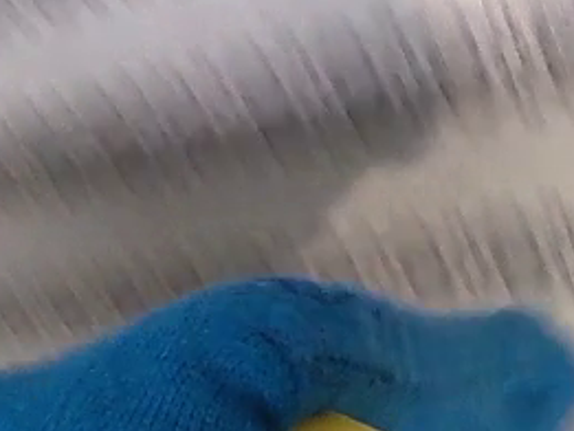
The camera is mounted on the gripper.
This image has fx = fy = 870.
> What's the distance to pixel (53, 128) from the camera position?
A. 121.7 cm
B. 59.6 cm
B
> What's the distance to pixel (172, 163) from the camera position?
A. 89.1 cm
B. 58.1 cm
B
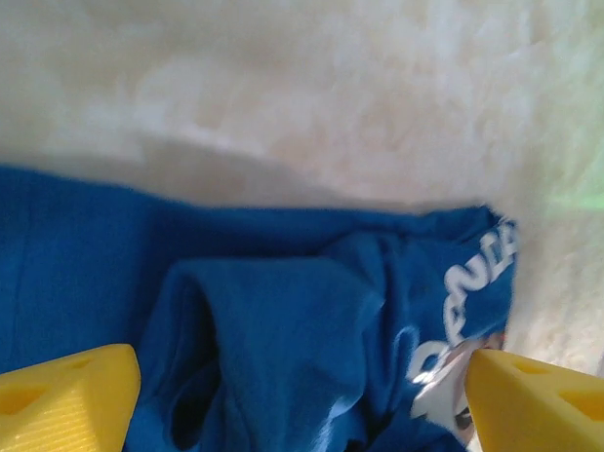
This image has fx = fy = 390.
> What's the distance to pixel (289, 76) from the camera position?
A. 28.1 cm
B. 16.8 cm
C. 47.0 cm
B
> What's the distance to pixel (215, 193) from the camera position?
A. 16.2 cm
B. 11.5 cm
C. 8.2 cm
A
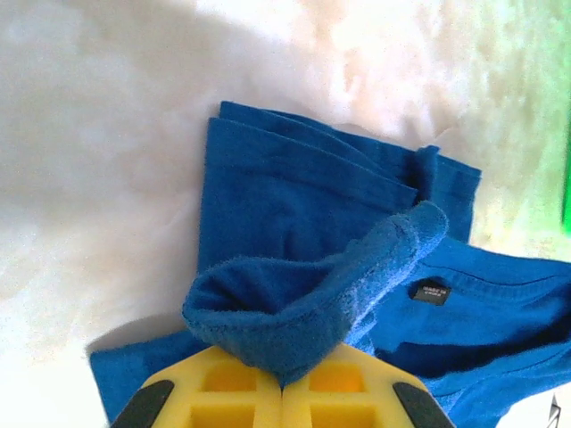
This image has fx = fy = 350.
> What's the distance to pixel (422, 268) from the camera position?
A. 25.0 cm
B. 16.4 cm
B
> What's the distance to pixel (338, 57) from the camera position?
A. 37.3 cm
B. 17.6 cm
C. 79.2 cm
B
